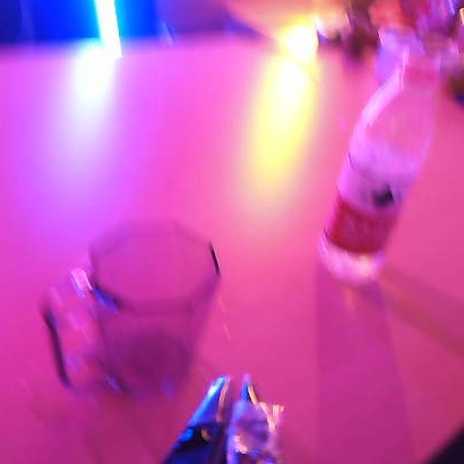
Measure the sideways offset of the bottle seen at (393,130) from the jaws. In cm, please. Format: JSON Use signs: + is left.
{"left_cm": -9.5}
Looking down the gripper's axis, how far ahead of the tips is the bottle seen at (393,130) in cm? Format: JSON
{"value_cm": 33.6}
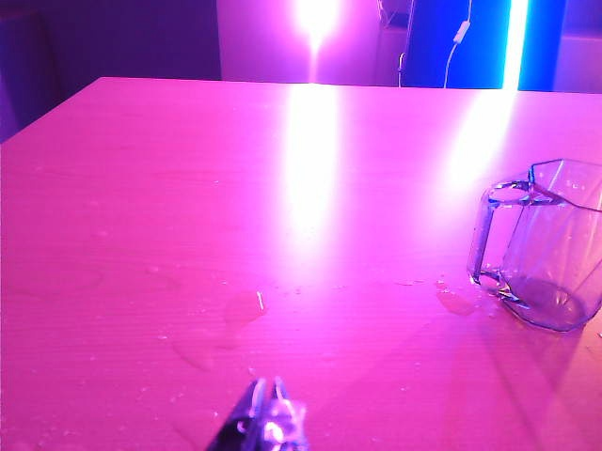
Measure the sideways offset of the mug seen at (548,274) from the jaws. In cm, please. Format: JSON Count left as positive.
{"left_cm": -16.6}
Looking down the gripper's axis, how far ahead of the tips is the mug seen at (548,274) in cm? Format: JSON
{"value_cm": 17.0}
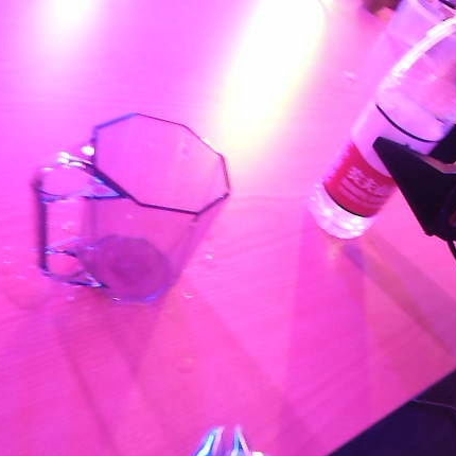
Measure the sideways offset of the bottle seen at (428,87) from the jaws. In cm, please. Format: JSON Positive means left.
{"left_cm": -12.4}
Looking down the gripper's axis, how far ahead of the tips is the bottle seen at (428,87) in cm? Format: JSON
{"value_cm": 32.0}
